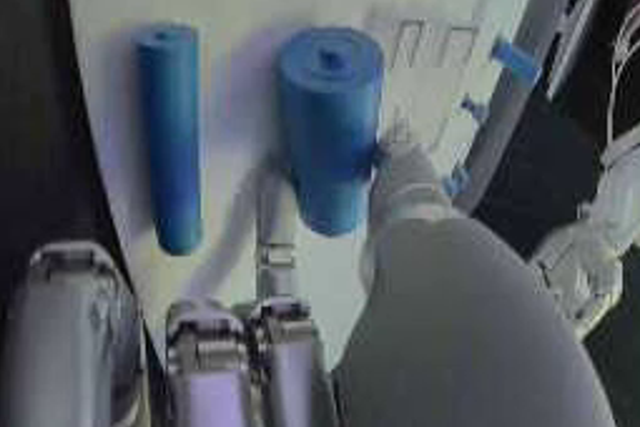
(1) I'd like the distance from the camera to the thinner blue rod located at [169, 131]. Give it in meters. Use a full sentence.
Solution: The depth of the thinner blue rod located at [169, 131] is 0.073 meters.
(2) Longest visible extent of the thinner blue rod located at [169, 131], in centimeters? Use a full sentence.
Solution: Measured end to end, the thinner blue rod located at [169, 131] is approximately 5.0 centimeters.
